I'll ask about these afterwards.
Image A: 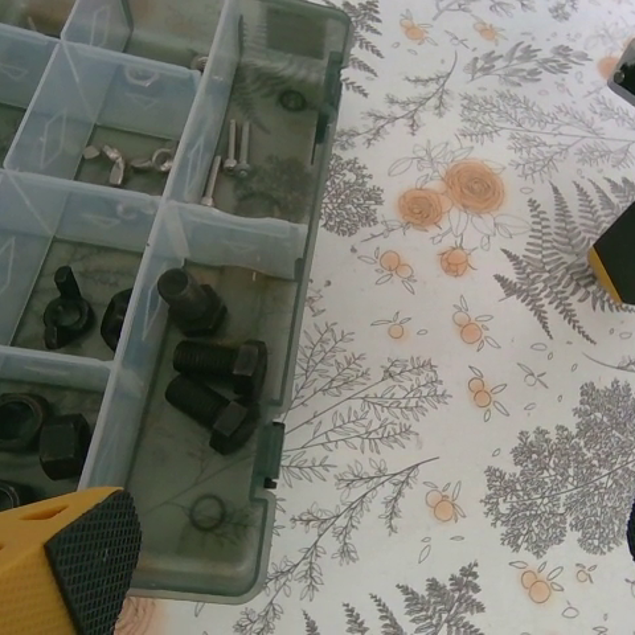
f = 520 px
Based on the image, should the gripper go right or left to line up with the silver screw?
Left.

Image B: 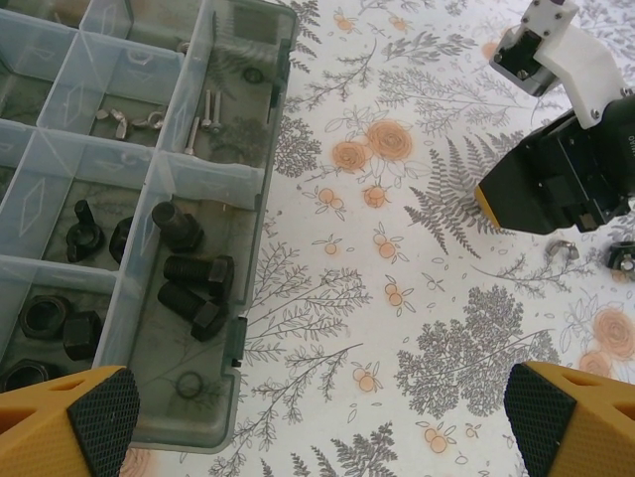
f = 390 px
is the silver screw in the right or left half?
Left.

